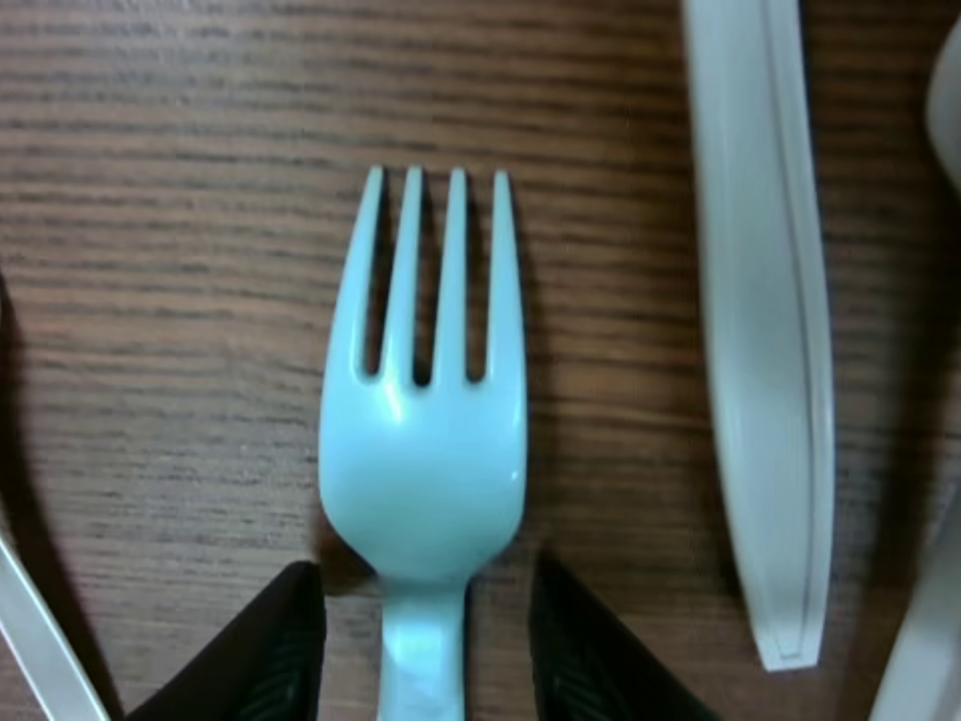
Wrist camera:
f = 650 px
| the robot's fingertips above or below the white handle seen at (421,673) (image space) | above |
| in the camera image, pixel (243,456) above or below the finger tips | above |
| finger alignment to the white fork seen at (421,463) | 0.1 cm left / 2.5 cm up |
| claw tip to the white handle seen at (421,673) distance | 1.1 cm |
